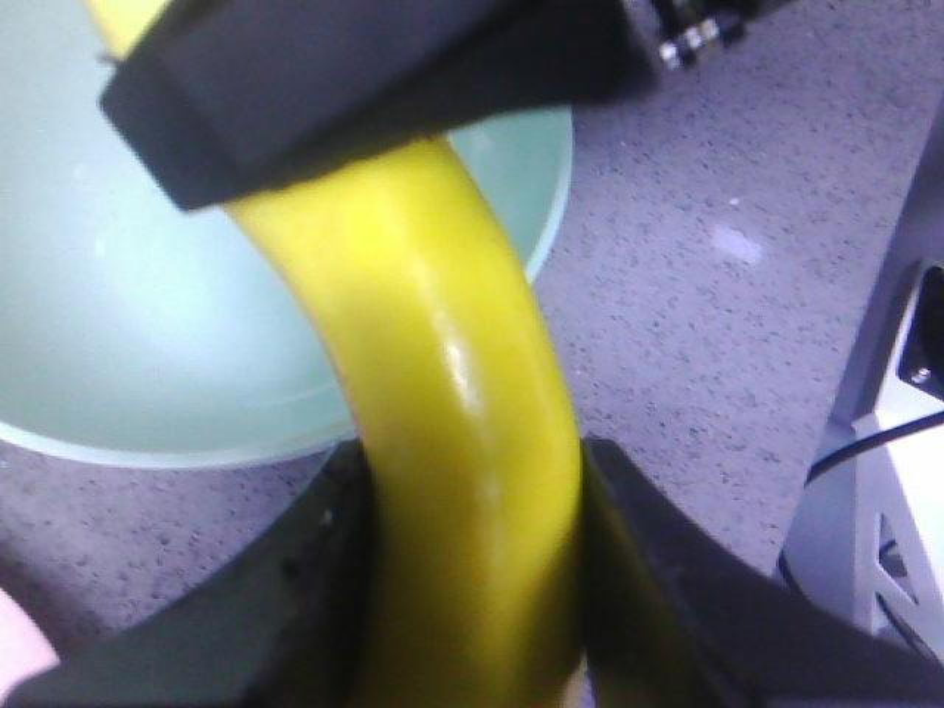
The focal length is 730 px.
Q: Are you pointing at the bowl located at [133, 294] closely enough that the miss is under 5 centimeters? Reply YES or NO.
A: NO
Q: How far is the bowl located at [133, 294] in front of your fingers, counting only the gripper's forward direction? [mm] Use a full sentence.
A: In the pointing direction, the distance still to close between the jaws and the bowl located at [133, 294] is 146 millimeters.
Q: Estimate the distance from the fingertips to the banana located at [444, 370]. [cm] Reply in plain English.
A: Straight-line range from the fingertips to the banana located at [444, 370]: 3.6 centimeters.
